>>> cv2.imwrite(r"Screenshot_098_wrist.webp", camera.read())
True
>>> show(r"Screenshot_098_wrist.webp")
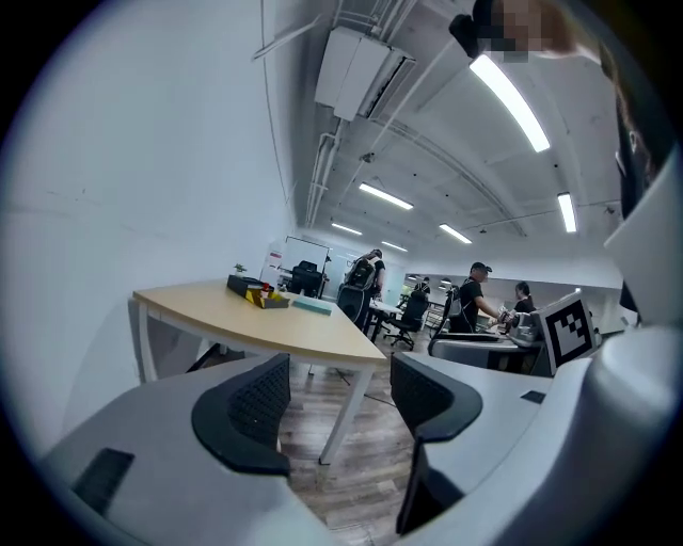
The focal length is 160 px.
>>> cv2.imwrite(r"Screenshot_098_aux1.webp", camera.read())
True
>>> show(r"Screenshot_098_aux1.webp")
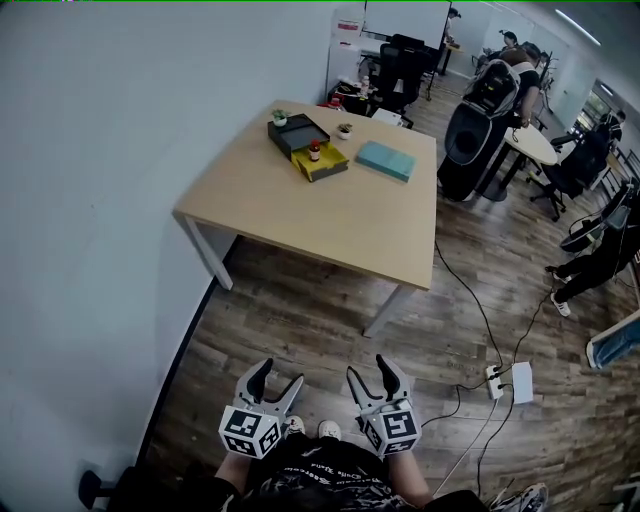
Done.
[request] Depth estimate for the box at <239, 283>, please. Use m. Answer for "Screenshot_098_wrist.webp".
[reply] 0.87
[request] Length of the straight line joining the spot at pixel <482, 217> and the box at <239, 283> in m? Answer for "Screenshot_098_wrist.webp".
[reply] 5.70
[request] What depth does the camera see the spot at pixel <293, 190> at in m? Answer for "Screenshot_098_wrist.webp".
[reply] 3.43
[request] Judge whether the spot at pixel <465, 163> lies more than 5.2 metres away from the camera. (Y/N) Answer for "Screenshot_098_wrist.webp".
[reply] N.
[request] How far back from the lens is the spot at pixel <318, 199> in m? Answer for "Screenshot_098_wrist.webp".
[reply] 4.05
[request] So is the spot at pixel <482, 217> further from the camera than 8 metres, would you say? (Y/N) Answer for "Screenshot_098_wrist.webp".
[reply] N.
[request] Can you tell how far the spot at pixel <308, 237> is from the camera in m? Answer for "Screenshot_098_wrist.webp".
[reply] 5.61
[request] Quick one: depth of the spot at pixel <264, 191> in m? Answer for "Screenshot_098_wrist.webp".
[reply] 1.67
